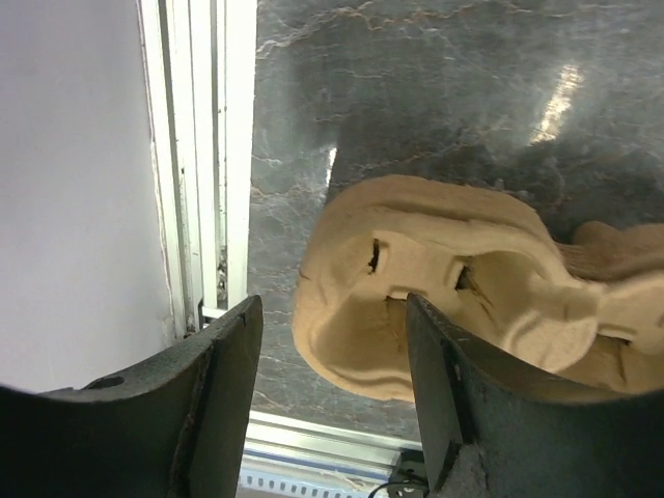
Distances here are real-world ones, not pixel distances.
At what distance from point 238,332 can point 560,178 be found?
0.559 ft

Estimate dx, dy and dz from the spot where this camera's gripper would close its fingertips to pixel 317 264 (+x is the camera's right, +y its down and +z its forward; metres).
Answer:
(-0.006, -0.014, 0.000)

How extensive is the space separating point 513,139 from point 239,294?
18.7cm

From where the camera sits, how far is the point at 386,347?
0.641ft

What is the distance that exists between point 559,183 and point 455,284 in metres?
0.073

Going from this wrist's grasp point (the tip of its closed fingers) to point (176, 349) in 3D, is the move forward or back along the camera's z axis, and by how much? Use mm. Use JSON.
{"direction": "back", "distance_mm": 56}

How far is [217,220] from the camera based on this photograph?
0.868 ft

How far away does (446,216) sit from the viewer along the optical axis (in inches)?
5.53

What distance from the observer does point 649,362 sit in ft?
0.656

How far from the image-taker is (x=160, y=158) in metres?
0.264

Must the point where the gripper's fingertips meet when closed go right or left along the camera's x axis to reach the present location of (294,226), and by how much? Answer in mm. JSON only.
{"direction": "left", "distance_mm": 23}

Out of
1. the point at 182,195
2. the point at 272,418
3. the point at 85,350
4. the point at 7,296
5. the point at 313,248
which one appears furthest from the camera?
the point at 272,418

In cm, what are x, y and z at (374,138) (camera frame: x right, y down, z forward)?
(1.7, -5.4, 19.6)

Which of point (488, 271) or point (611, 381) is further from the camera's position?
point (611, 381)

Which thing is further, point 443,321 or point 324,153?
point 324,153

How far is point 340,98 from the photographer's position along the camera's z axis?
187 mm

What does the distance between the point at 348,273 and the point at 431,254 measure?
0.044 m

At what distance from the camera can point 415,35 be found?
169 millimetres

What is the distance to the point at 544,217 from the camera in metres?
0.209

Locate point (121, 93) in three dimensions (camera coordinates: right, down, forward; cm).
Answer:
(-11.8, -8.5, 21.9)

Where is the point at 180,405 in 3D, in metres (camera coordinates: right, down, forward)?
(-0.027, 0.027, 0.070)

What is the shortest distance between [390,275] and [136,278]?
18.6 centimetres

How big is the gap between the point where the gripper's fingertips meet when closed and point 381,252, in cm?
4.2

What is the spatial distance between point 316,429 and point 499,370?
294 millimetres

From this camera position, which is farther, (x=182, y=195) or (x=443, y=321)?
(x=182, y=195)

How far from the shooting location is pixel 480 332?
0.580 feet

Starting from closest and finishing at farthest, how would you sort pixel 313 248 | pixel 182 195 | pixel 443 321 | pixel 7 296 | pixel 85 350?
pixel 443 321 → pixel 313 248 → pixel 7 296 → pixel 85 350 → pixel 182 195
